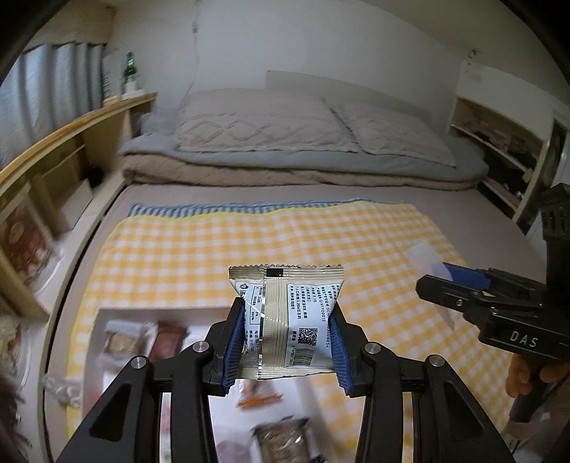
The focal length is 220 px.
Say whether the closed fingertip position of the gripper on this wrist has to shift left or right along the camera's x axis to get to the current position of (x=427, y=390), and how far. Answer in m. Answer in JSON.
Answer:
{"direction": "right", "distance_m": 0.047}

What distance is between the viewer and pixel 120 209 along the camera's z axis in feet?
1.583

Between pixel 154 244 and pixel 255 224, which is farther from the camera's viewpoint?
pixel 255 224

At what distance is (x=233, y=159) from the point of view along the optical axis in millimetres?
645

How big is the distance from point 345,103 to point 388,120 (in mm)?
230

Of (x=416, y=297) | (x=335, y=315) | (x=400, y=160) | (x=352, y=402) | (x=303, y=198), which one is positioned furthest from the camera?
(x=400, y=160)

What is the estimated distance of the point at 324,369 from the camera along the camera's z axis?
0.096 m

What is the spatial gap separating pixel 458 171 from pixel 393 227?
0.821 meters

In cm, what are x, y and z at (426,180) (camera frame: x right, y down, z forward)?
(67.0, -31.8, 86.2)

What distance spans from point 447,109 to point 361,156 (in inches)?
43.95

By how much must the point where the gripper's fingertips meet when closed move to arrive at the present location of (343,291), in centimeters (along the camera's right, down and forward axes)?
(11.1, 4.9, 27.4)

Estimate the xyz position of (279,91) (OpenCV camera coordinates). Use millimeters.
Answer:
(-27, -700, 813)

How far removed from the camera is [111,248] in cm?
35.9

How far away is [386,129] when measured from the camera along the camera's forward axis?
820mm

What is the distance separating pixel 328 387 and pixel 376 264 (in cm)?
29.3

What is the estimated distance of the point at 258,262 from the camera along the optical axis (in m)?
0.436

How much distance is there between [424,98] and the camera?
3.205ft

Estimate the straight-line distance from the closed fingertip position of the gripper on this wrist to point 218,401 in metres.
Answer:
0.205

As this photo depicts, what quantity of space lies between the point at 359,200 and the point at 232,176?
1.326ft

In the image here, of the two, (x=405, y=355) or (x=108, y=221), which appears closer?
(x=405, y=355)

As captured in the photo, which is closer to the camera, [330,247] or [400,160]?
[330,247]

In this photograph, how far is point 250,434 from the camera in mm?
198

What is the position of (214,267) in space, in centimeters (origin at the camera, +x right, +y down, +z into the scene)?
(-13.6, 3.8, 40.8)

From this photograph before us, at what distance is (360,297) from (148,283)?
39.3cm

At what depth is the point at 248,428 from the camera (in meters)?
0.203

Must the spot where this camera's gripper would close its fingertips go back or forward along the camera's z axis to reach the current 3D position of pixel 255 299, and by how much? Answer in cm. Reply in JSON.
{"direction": "back", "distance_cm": 2.7}

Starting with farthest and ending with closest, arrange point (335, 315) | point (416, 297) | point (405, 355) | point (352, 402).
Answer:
point (416, 297) > point (405, 355) > point (352, 402) > point (335, 315)
